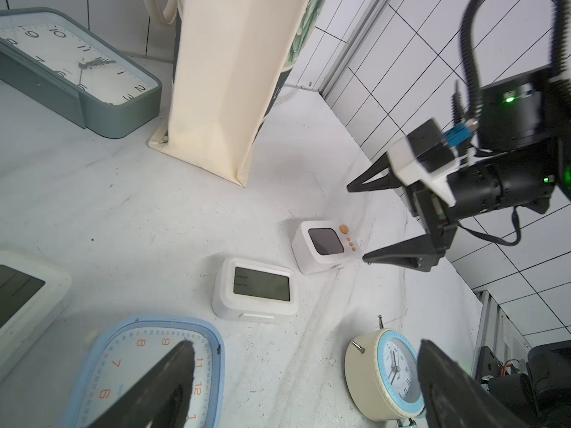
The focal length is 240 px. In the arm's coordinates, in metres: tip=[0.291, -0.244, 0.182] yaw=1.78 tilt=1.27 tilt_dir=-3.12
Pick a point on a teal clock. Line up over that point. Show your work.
Teal clock: at (42, 52)
Where the gripper would land: (204, 399)
Offset right in the picture ≈ -0.244 m
Offset up in the picture ≈ 0.259 m
Picture right, in the arm's axes = (cos(yaw), sin(yaw)) = (cos(1.78), sin(1.78)) = (-0.208, 0.978)
Picture up, in the arm's axes = (-sin(yaw), cos(yaw)) = (-0.978, -0.208)
Move = offset right · picture right + offset up · picture up = -0.244 · (-0.208, 0.978) + 0.259 · (-0.978, -0.208) = (-0.203, -0.293) m
Goal = tip + move = (0.291, -0.244) + (-0.203, -0.293) = (0.088, -0.537) m
Length of the move = √((-0.203)² + (-0.293)²) = 0.356 m
Lined up already (within 0.02 m)? 0.356 ≥ 0.02, so no
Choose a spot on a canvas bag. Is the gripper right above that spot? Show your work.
Canvas bag: at (239, 42)
Where the gripper would land: (204, 399)
Offset right in the picture ≈ -0.071 m, ignoring height (the point only appears right of the landing spot because of the viewpoint)
Offset up in the picture ≈ 0.238 m
Picture right, in the arm's axes = (cos(yaw), sin(yaw)) = (cos(1.78), sin(1.78)) = (-0.208, 0.978)
Picture up, in the arm's axes = (-sin(yaw), cos(yaw)) = (-0.978, -0.208)
Move = offset right · picture right + offset up · picture up = -0.071 · (-0.208, 0.978) + 0.238 · (-0.978, -0.208) = (-0.218, -0.119) m
Goal = tip + move = (0.291, -0.244) + (-0.218, -0.119) = (0.073, -0.363) m
Length of the move = √((-0.218)² + (-0.119)²) = 0.248 m
Lined up (within 0.02 m)? 0.248 ≥ 0.02, so no
